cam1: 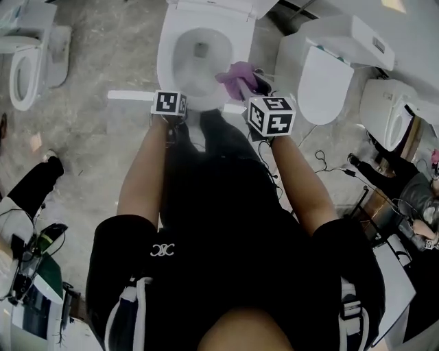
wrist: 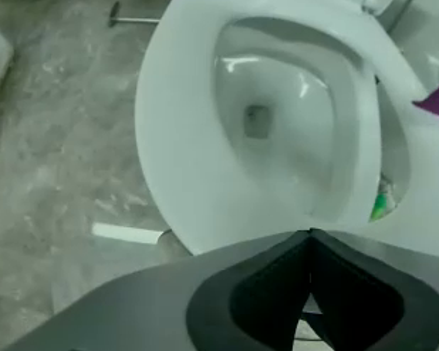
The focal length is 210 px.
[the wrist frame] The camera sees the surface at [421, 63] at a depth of 41 cm.
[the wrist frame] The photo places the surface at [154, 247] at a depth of 72 cm.
